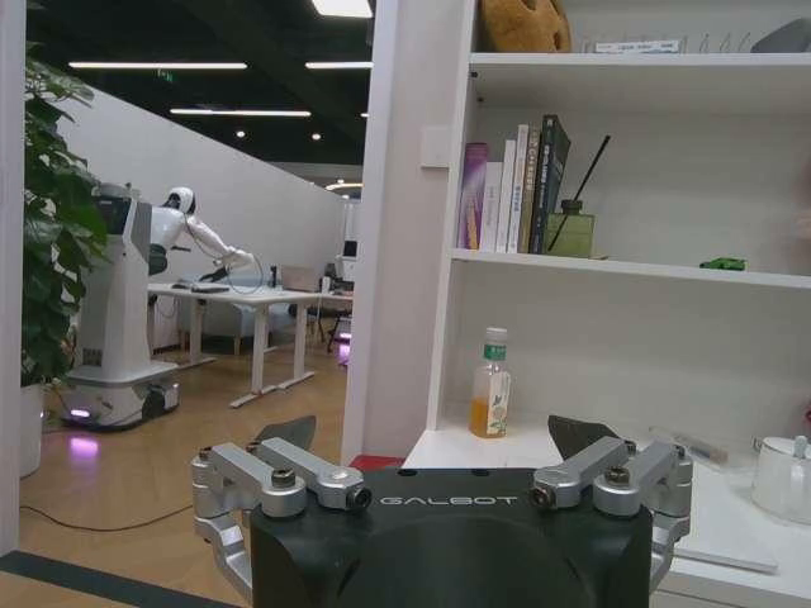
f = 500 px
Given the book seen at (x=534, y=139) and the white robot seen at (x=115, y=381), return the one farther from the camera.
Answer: The white robot.
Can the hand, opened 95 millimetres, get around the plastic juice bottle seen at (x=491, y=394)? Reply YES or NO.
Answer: YES.
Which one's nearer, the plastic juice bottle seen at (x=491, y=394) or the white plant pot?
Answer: The plastic juice bottle.
